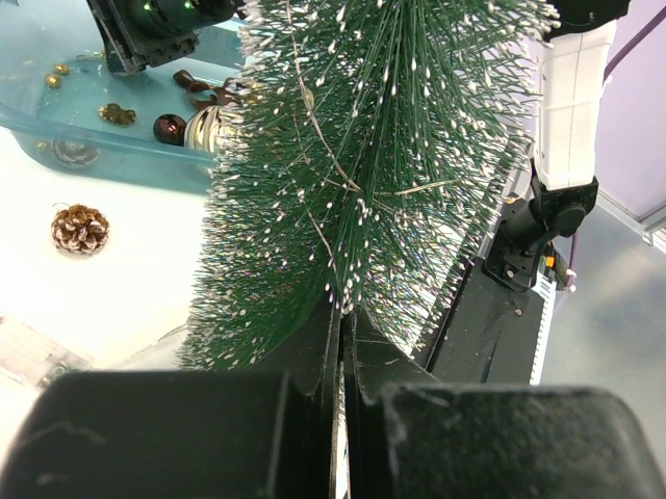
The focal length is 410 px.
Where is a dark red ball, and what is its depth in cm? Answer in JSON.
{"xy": [170, 125], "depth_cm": 43.4}
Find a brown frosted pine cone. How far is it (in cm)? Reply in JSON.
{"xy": [79, 229], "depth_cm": 34.0}
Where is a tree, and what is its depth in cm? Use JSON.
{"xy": [382, 137], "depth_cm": 12.2}
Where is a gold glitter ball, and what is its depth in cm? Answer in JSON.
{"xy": [52, 78], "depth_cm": 43.7}
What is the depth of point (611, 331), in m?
0.58
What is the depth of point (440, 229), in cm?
14.1
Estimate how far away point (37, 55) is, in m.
0.45
